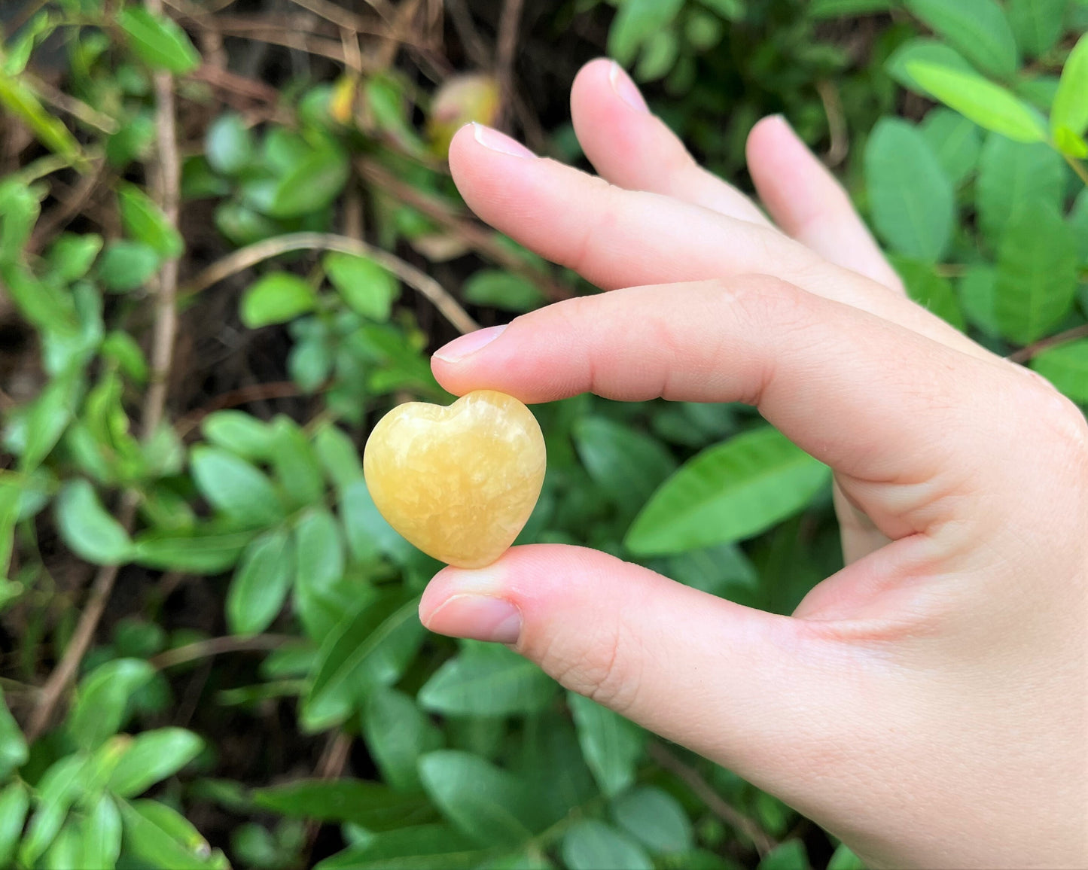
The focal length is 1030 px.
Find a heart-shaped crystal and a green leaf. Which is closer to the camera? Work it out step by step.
Heart-shaped crystal: pixel (458, 474), depth ~ 15.1 cm
Green leaf: pixel (726, 494), depth ~ 18.3 cm
Comparison: 15.1 < 18.3
Answer: heart-shaped crystal
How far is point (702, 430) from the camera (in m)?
0.231
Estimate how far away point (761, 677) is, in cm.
14.1
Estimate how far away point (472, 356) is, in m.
0.149
